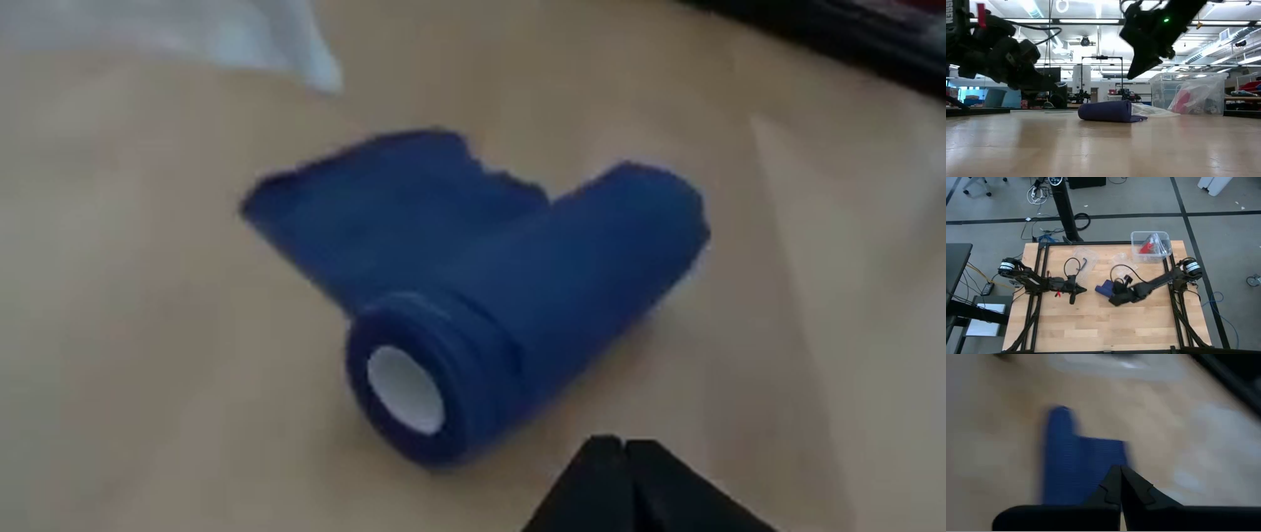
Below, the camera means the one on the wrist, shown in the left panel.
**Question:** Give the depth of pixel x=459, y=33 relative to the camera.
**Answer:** 41 centimeters

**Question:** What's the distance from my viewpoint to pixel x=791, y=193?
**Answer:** 38 centimeters

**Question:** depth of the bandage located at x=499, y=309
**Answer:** 18 centimeters

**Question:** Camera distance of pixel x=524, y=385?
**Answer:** 19 centimeters

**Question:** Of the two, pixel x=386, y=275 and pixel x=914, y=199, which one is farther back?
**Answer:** pixel x=914, y=199

